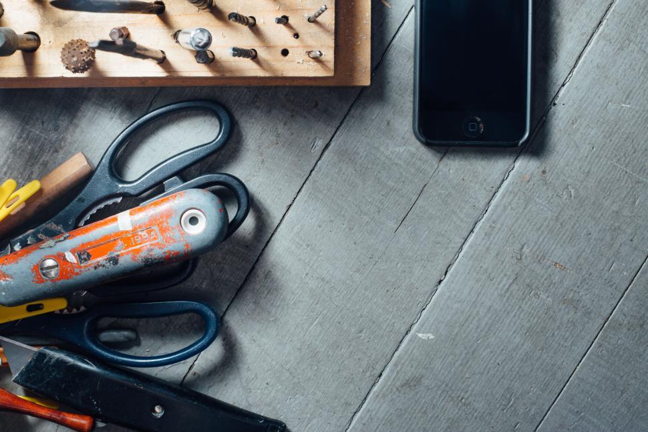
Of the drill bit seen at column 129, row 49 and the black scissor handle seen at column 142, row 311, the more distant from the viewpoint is the black scissor handle.
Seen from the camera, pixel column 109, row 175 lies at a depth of 463 millimetres.
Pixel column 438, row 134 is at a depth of 471 millimetres.
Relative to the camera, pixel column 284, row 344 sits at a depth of 484 millimetres.
